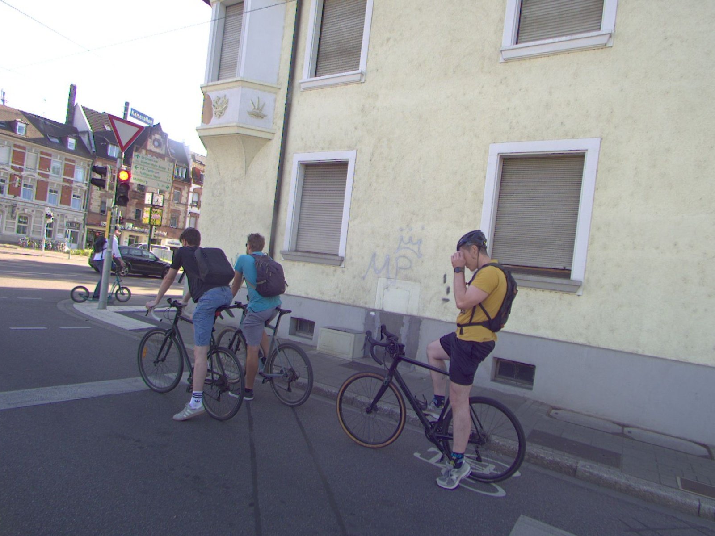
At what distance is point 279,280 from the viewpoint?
16.5 ft

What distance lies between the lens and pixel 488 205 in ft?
22.2

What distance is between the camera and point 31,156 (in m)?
50.7

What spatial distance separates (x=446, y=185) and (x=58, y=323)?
7.35 metres

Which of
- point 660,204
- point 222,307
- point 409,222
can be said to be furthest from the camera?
point 409,222

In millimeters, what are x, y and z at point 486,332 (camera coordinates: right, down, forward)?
(1017, 488, 3432)

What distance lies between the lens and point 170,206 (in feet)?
213

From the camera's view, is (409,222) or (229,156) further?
(229,156)

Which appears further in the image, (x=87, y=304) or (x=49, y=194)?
(x=49, y=194)

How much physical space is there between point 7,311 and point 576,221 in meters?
10.3

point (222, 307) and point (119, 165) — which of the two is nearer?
point (222, 307)

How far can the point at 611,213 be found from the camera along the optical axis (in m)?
5.86

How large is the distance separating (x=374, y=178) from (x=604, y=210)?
3.74 meters

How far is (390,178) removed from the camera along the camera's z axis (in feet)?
25.4

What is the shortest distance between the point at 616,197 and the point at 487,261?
347 centimetres

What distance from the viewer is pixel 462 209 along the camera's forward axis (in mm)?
7007

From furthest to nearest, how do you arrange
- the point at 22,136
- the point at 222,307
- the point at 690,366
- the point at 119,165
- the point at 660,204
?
1. the point at 119,165
2. the point at 22,136
3. the point at 660,204
4. the point at 690,366
5. the point at 222,307

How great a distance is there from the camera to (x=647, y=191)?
18.6ft

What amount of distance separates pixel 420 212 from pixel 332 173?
2192 millimetres

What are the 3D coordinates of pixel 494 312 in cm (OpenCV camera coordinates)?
(108, 34, 344)

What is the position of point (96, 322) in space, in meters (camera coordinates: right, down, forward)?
(-5.11, 1.04, 8.78)

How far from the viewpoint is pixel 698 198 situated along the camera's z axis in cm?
538

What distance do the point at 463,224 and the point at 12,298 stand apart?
1038cm
